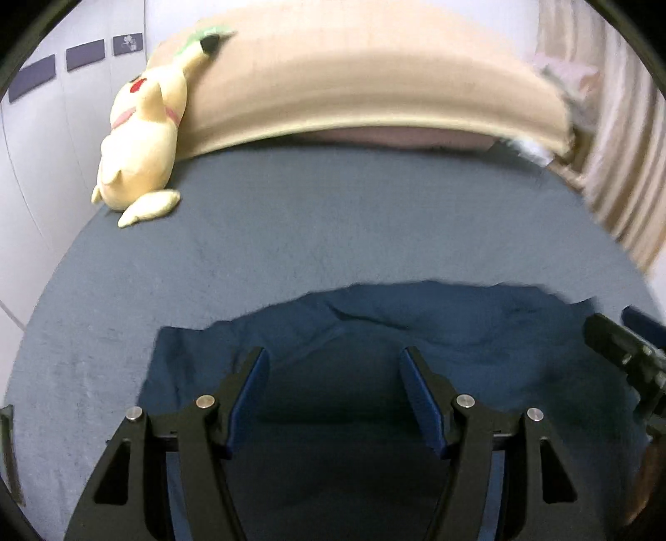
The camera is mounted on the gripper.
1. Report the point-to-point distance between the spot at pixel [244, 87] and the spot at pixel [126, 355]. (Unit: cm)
About 49.2 cm.
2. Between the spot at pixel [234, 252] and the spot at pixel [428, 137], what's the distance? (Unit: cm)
Estimated: 48.6 cm.
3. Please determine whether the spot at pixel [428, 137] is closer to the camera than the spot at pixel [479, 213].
No.
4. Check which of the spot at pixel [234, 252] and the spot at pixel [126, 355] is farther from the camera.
That would be the spot at pixel [234, 252].
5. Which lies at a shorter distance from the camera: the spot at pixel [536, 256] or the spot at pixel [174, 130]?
The spot at pixel [536, 256] is the nearer one.
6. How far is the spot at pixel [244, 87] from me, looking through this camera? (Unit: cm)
It's about 36.6 cm away.
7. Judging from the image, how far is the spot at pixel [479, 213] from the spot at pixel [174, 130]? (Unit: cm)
The distance is about 53.0 cm.
